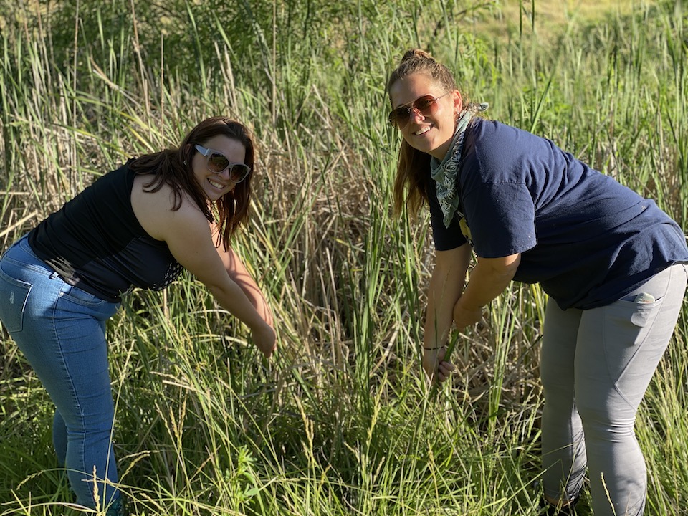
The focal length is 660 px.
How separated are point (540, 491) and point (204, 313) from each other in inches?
56.6

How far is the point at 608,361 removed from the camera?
5.83 ft

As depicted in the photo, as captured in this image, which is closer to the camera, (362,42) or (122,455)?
(122,455)

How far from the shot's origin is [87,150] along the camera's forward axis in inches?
137

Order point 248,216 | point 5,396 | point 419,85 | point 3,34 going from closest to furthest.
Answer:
point 419,85 < point 248,216 < point 5,396 < point 3,34

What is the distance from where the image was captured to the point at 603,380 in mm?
1789

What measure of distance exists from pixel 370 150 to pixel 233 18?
85.0 inches

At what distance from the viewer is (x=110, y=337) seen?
276cm

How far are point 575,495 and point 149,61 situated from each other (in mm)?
4267

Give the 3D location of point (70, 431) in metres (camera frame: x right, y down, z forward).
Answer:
(-0.84, 0.54, 2.05)

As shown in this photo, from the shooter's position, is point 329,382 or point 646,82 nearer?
point 329,382

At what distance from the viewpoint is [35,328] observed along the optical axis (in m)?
1.90

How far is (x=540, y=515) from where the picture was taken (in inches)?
80.7

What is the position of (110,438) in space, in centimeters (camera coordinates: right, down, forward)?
(-71, 55, 202)

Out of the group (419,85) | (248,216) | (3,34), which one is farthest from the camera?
(3,34)

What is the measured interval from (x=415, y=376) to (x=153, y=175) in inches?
46.0

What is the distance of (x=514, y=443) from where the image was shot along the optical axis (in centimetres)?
234

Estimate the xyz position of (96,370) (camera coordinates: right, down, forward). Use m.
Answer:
(-0.75, 0.34, 2.03)

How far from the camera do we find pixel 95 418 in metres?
2.04

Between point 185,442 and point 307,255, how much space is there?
0.92m

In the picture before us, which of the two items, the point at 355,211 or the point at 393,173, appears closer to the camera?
the point at 393,173

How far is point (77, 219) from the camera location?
6.41ft

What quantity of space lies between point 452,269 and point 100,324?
1.11 meters
